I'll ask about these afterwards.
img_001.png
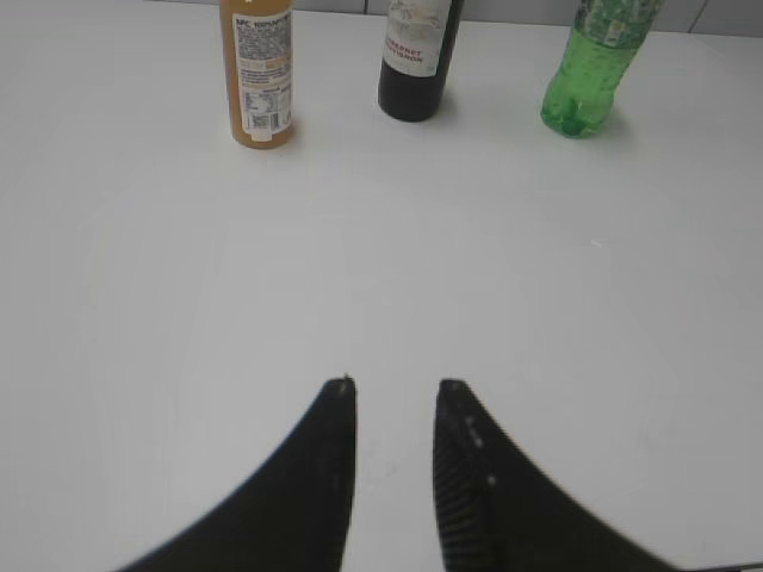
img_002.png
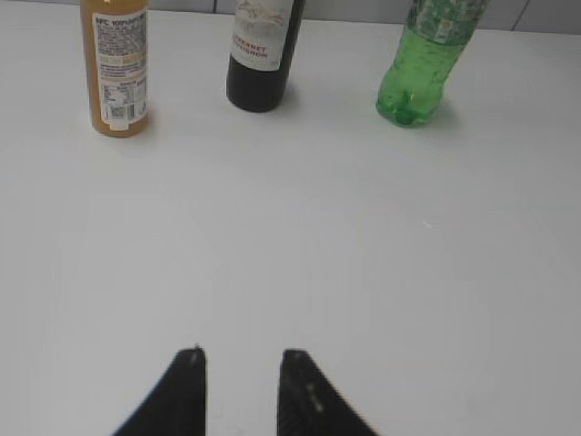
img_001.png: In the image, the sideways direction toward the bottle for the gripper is right.
